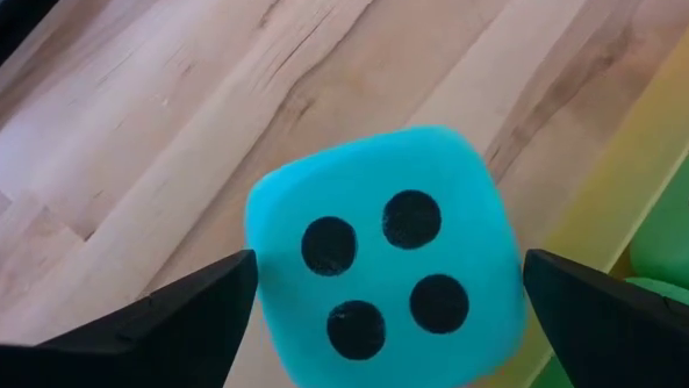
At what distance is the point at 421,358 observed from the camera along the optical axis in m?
0.11

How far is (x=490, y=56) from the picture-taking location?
0.624 ft

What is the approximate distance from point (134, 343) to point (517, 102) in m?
0.19

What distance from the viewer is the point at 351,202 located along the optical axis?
0.362ft

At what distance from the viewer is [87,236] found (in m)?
0.20

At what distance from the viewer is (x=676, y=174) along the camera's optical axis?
6.43 inches

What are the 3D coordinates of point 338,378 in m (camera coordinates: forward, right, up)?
(0.109, -0.002, -0.054)

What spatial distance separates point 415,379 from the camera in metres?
0.11

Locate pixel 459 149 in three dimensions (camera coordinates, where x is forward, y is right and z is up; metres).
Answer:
(0.110, 0.034, 0.013)

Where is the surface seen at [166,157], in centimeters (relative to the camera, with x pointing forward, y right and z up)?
(19.7, -9.2, 1.9)

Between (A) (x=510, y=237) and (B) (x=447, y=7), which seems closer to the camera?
(A) (x=510, y=237)

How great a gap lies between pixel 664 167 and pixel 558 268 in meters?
0.07

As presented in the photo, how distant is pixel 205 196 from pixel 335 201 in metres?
0.11

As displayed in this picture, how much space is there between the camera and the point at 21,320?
0.20 meters

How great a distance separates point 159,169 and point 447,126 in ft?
0.49

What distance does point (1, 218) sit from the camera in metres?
0.20

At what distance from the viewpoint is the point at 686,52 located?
0.18 meters

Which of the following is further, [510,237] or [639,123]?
[639,123]

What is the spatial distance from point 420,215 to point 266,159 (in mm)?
108

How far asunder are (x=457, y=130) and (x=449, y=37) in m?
0.05

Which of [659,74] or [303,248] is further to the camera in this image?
[659,74]
